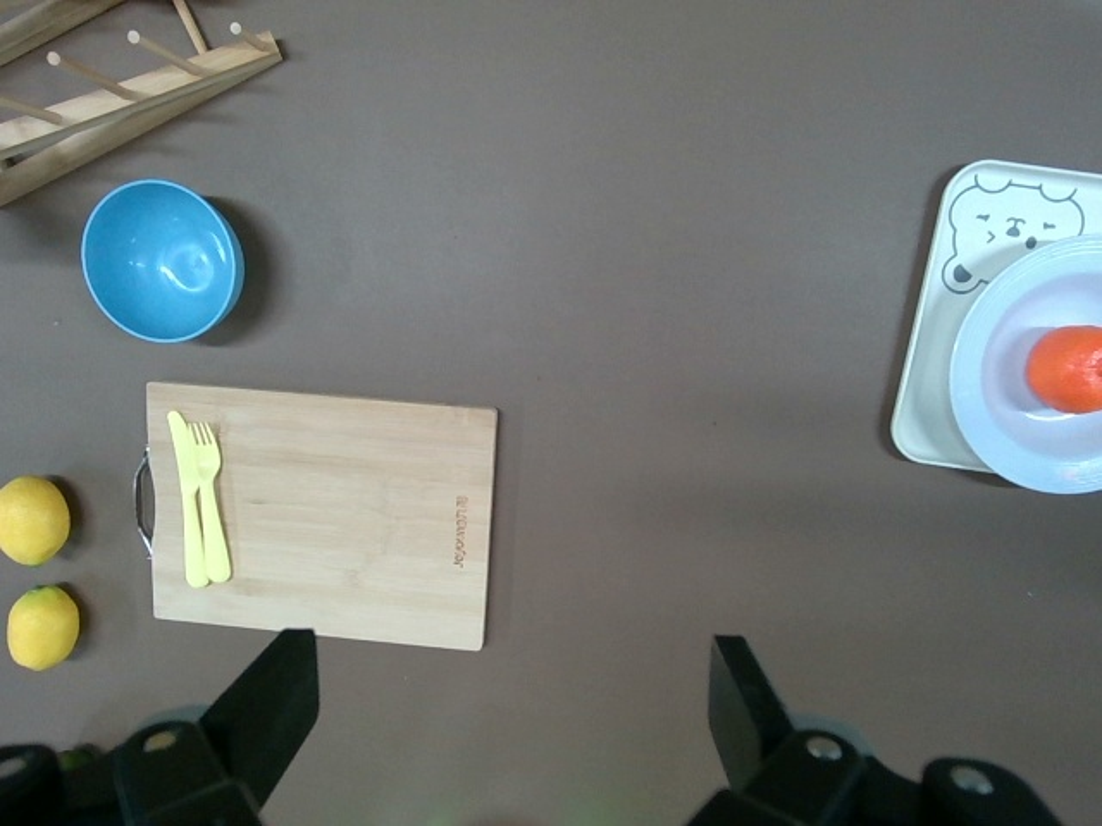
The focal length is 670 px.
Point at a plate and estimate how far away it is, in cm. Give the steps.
Position in the image: (1042, 448)
Opposite edges: (1025, 257), (1025, 486)
Apparent size = 486 - 257 = 229 px
Actual size ~ 20.2 cm
Depth = focal length * actual size / apparent size = 670 * 20.2 / 229 = 59.1 cm
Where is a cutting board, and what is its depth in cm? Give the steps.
Position in the image: (357, 499)
Opposite edges: (155, 503), (490, 530)
Apparent size = sqrt((490 - 155)**2 + (530 - 503)**2) = 336 px
Actual size ~ 32.6 cm
Depth = focal length * actual size / apparent size = 670 * 32.6 / 336 = 65.0 cm
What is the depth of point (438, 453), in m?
0.620
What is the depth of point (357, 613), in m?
0.649
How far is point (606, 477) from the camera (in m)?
0.627
